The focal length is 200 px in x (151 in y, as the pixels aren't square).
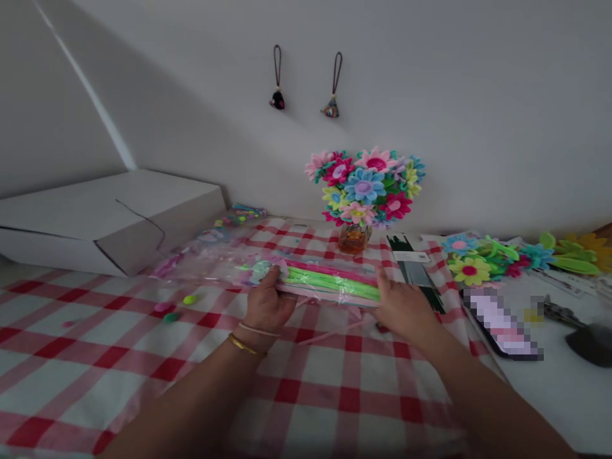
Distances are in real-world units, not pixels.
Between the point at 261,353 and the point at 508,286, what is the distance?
1.999 feet

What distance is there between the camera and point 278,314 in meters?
0.30

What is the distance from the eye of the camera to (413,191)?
374mm

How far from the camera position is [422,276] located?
479 mm

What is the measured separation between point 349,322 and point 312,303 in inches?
3.41

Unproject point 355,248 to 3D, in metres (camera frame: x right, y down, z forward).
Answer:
(0.137, 0.070, 0.531)

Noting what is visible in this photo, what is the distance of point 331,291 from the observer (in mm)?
306

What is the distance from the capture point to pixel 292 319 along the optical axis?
37.9 cm

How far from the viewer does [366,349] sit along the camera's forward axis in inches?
12.59

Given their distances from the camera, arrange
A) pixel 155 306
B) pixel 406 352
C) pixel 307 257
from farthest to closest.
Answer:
1. pixel 307 257
2. pixel 155 306
3. pixel 406 352

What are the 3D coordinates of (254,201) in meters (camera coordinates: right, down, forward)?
(-0.170, -0.128, 0.735)

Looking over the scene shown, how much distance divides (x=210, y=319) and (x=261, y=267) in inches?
5.83

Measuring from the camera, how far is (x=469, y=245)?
0.40 metres

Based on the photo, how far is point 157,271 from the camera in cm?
42.5

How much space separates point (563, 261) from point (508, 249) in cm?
34.2

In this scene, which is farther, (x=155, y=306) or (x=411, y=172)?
(x=155, y=306)

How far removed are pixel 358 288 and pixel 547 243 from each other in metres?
0.74

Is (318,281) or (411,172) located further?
(411,172)

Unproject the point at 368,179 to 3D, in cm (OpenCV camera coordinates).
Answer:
(11.4, -12.1, 34.8)

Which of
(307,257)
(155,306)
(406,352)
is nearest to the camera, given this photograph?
(406,352)

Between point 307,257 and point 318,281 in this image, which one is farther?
point 307,257

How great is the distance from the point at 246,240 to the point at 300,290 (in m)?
0.33

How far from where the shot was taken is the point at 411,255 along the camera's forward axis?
560 millimetres
